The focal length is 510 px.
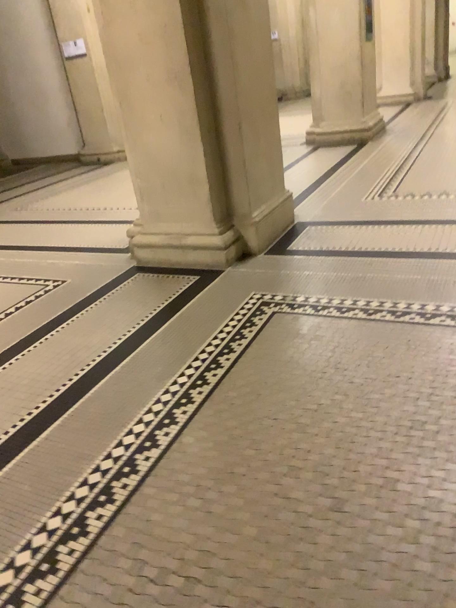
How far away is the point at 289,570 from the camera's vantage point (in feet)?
4.05

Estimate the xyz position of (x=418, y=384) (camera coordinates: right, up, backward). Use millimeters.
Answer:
(690, -315, -1827)

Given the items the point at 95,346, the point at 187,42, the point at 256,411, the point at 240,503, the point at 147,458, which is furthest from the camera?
the point at 187,42

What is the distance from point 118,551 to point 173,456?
369 mm

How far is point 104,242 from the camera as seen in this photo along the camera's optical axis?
4.17 metres

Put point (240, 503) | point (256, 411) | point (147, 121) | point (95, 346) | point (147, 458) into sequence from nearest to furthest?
point (240, 503)
point (147, 458)
point (256, 411)
point (95, 346)
point (147, 121)

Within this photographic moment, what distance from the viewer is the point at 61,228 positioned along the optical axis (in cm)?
480

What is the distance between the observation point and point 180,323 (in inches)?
101

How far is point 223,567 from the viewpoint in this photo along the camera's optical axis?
1271 millimetres

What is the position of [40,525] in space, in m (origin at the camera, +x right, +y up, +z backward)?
(-0.54, -0.66, -1.48)

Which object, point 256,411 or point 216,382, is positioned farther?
point 216,382

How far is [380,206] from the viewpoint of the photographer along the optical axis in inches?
152

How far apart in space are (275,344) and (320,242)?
134cm

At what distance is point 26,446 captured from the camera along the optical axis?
1830mm

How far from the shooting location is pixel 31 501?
1579 millimetres

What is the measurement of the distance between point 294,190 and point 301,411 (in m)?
3.32

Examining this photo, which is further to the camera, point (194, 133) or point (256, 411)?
point (194, 133)

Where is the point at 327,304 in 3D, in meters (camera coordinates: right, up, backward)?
(0.50, -0.03, -2.49)

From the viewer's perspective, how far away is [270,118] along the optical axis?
3508 millimetres

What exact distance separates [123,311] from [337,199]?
88.4 inches

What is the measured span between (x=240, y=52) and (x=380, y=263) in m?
1.48

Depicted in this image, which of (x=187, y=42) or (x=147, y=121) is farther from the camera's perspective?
(x=147, y=121)

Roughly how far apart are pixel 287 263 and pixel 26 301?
165cm
